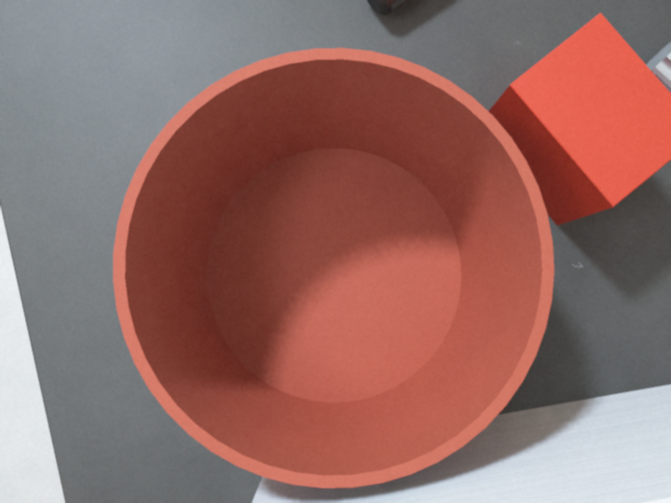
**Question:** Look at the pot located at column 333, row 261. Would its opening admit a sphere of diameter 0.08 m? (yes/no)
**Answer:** Yes.

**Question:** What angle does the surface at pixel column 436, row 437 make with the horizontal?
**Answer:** About 89 deg.

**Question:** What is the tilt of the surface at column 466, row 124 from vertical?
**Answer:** About 2 deg.

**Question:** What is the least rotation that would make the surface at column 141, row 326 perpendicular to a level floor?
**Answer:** About 1 deg.

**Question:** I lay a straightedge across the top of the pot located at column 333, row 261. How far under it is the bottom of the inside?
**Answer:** About 0.10 m.

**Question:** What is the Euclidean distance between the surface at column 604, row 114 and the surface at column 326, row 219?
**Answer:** About 0.14 m.

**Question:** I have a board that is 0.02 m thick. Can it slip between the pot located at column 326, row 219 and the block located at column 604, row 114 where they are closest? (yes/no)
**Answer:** Yes.

